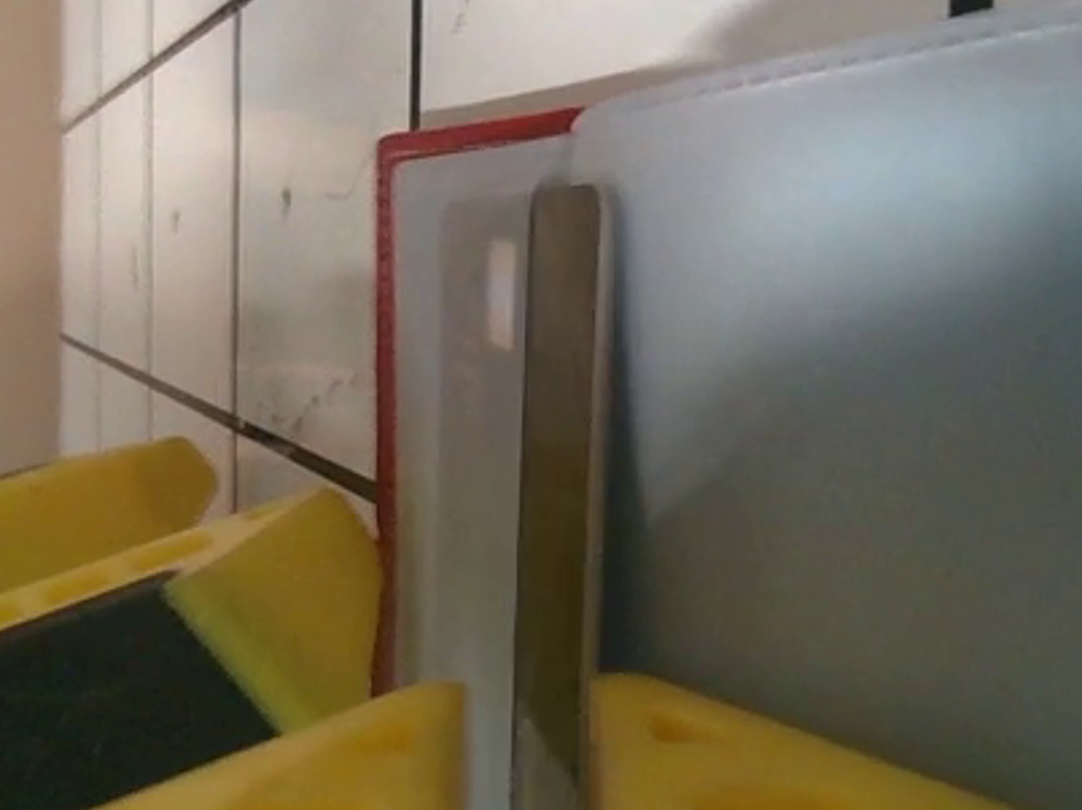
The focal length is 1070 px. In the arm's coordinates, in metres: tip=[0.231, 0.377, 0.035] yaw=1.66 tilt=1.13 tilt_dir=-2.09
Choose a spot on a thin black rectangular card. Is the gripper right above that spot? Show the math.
Thin black rectangular card: at (561, 469)
Going straight down, the gripper lands at: (734, 697)
Offset right in the image ≈ -0.013 m
Offset up in the image ≈ 0.022 m
Image right, in the arm's axes = (cos(yaw), sin(yaw)) = (cos(1.66), sin(1.66)) = (-0.089, 0.996)
Image up, in the arm's axes = (-sin(yaw), cos(yaw)) = (-0.996, -0.089)
Move = offset right × image right + offset up × image up = -0.013 × (-0.089, 0.996) + 0.022 × (-0.996, -0.089) = (-0.021, -0.015) m
New position = tip + move = (0.231, 0.377) + (-0.021, -0.015) = (0.210, 0.362) m
Distance to move = √((-0.021)² + (-0.015)²) = 0.026 m
Lined up (within 0.02 m)? 0.026 ≥ 0.02, so no
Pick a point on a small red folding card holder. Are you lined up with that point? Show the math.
Small red folding card holder: at (884, 439)
Going straight down, the gripper lands at: (734, 697)
Offset right in the image ≈ 0.025 m
Offset up in the image ≈ 0.026 m
Image right, in the arm's axes = (cos(yaw), sin(yaw)) = (cos(1.66), sin(1.66)) = (-0.089, 0.996)
Image up, in the arm's axes = (-sin(yaw), cos(yaw)) = (-0.996, -0.089)
Move = offset right × image right + offset up × image up = 0.025 × (-0.089, 0.996) + 0.026 × (-0.996, -0.089) = (-0.028, 0.023) m
New position = tip + move = (0.231, 0.377) + (-0.028, 0.023) = (0.203, 0.400) m
Distance to move = √((-0.028)² + 0.023²) = 0.036 m
Lined up (within 0.02 m)? 0.036 ≥ 0.02, so no
